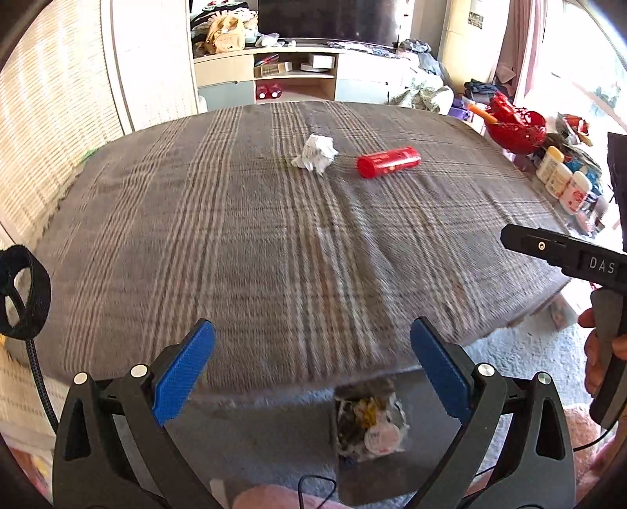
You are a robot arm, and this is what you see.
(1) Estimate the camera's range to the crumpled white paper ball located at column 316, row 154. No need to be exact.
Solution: It's about 26 centimetres away.
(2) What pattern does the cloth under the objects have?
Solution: The cloth has a plaid pattern of crossing stripes.
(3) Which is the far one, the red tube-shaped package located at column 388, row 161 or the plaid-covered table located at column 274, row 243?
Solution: The red tube-shaped package is farther.
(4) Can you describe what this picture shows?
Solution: A gripper faces a cloth-covered surface holding a red cylinder and a crumpled white item, with a TV on a cabinet behind and a cluttered area of bottles and a basket to the right.
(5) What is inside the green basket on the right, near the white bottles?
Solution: The basket is red, not green; it holds some red and orange items.
